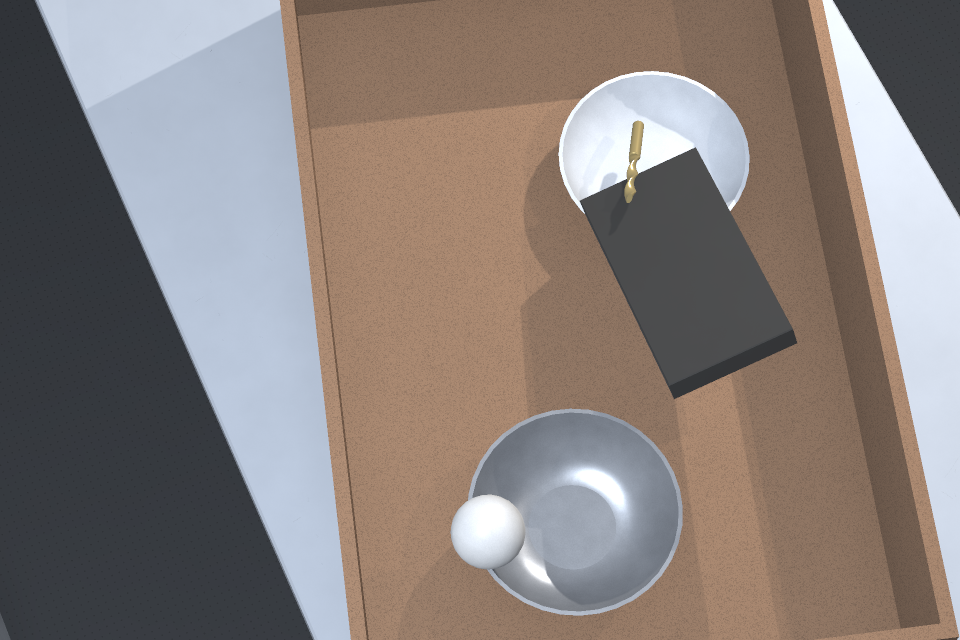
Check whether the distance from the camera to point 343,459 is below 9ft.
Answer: yes
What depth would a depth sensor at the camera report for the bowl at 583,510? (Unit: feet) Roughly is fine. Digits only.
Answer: 5
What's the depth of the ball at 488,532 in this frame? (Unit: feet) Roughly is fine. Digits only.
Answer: 5
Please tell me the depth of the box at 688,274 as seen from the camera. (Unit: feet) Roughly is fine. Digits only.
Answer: 5
